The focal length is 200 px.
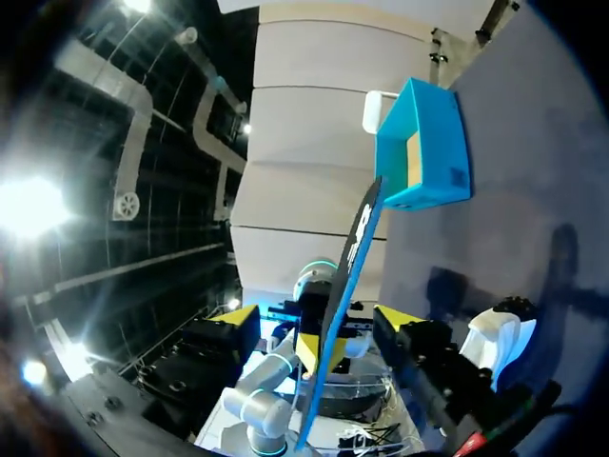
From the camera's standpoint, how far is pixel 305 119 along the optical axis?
1.70 meters

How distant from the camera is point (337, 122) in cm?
170.4

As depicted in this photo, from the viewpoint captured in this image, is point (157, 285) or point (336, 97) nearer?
point (336, 97)

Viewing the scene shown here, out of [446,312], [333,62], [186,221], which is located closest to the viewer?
[446,312]

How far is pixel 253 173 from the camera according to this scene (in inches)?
72.42

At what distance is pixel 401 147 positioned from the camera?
27.58 inches

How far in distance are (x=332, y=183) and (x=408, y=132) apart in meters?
1.22

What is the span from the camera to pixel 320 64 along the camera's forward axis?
4.572 ft

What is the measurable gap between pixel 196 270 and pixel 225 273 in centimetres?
127.2

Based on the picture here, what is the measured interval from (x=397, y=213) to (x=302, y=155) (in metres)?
1.32

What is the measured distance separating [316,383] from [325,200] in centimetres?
171.8

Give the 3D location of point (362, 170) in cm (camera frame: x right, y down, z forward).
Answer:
(43.6, -62.1, 186.5)

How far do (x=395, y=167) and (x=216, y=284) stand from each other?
6175 mm

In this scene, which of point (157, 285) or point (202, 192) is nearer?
point (157, 285)

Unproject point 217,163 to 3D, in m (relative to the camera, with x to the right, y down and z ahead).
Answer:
(-2.719, -1.927, 4.722)

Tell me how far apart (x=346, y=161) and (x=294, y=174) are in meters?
0.52

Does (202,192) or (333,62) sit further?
(202,192)

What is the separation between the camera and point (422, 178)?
34.5 cm

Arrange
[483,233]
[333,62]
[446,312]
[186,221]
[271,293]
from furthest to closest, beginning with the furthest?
[186,221] → [271,293] → [333,62] → [446,312] → [483,233]

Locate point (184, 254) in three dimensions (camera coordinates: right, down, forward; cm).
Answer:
(-337.6, 51.7, 424.9)

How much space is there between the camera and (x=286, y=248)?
177.4cm

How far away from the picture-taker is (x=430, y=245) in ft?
1.73

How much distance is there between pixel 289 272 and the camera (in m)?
1.92
